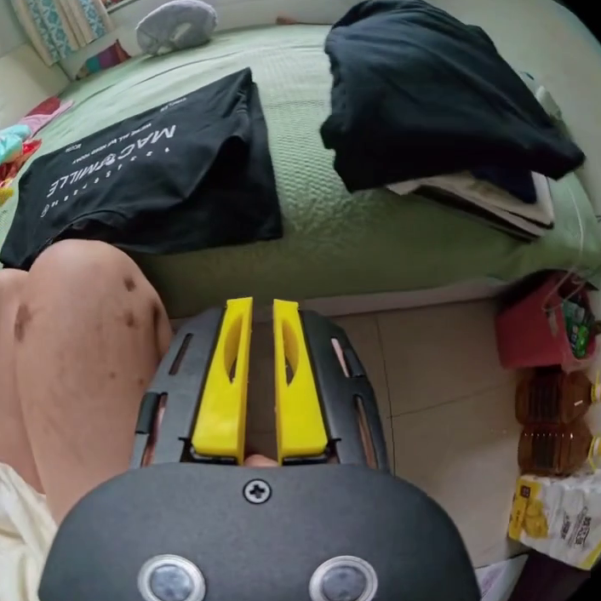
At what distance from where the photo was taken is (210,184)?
253mm

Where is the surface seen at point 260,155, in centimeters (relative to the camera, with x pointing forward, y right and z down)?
(26.2, -4.5, -18.2)

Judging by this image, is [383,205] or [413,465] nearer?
[383,205]

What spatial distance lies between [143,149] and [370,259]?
1.297 ft

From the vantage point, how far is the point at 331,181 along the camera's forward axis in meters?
0.263

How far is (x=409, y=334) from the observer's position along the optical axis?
2.404ft

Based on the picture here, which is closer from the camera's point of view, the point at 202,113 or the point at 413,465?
the point at 202,113

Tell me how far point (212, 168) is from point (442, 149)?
0.792 ft

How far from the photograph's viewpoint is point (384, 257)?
0.952ft

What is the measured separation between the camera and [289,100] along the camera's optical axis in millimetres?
323

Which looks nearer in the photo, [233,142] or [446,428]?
[233,142]

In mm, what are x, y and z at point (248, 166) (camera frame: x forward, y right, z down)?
(258, -58, -164)

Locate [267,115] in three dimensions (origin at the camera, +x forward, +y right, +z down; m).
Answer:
(0.307, -0.041, -0.291)

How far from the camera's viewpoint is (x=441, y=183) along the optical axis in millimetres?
218

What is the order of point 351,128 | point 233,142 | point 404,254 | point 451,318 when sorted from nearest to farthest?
point 351,128
point 233,142
point 404,254
point 451,318

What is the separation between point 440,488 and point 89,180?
1.205 m

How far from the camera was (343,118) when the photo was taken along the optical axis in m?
0.140

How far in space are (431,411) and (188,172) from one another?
85.3 centimetres

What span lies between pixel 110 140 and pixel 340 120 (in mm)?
504

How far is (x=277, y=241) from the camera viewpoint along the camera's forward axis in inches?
10.62

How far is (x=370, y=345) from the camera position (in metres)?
0.720

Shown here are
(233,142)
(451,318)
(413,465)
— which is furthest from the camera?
(451,318)

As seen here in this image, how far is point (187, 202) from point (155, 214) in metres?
0.045
